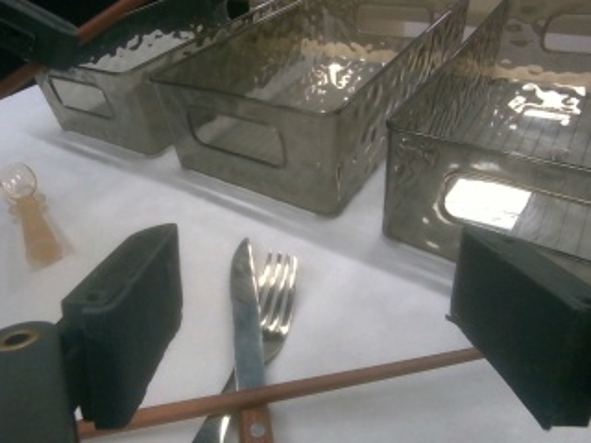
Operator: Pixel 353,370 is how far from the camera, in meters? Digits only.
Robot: 0.183
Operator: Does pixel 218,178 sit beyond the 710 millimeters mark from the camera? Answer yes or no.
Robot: no
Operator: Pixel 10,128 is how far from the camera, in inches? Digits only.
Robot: 16.4
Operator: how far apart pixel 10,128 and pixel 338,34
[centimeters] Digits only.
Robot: 37.6
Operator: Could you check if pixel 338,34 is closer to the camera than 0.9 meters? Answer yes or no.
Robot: yes
